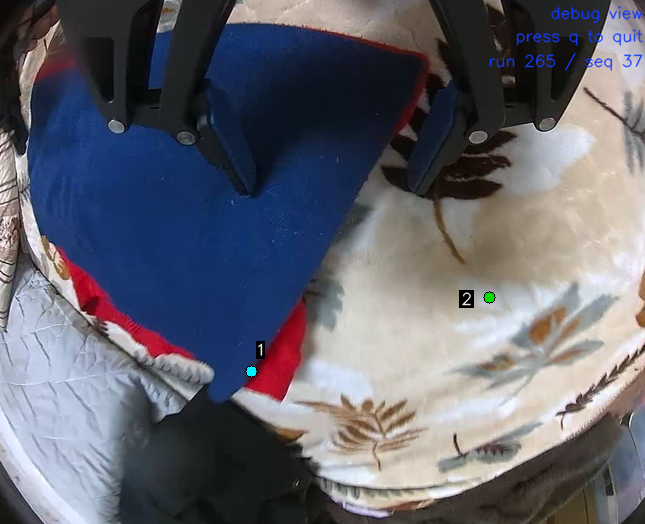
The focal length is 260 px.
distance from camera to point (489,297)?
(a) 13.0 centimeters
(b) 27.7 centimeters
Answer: a
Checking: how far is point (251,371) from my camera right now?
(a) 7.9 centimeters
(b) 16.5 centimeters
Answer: b
